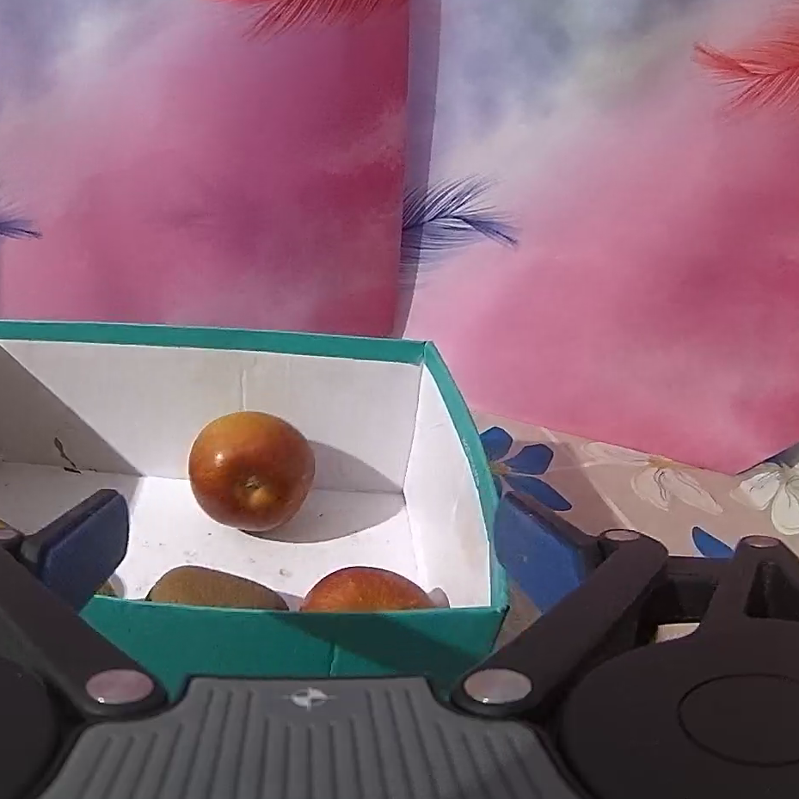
### Depth reading at the apple at 249,470?
Approximately 0.332 m

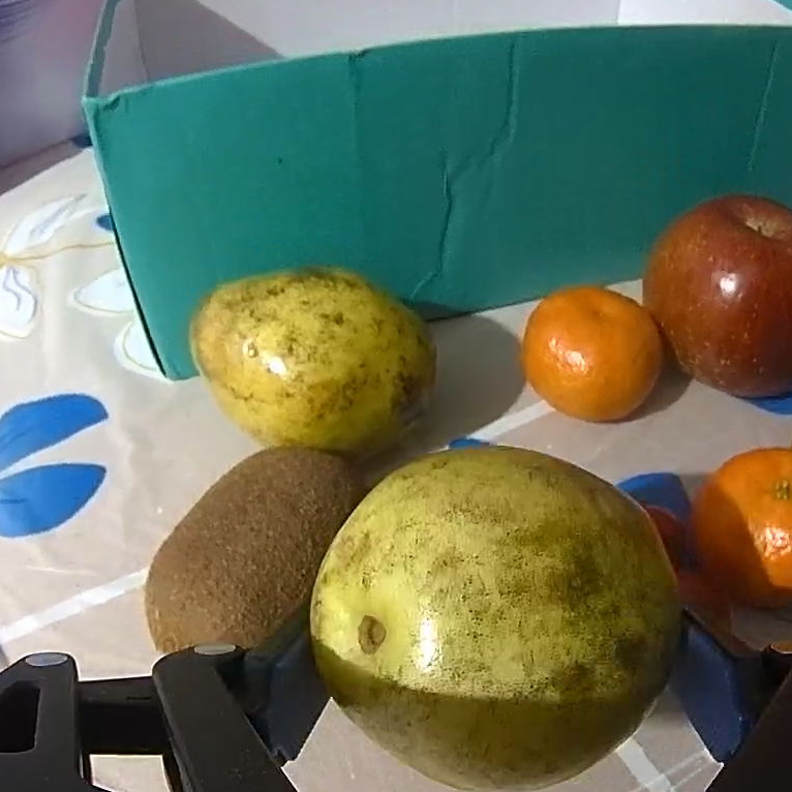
### Depth reading at the teal box at 471,108?
Approximately 0.214 m

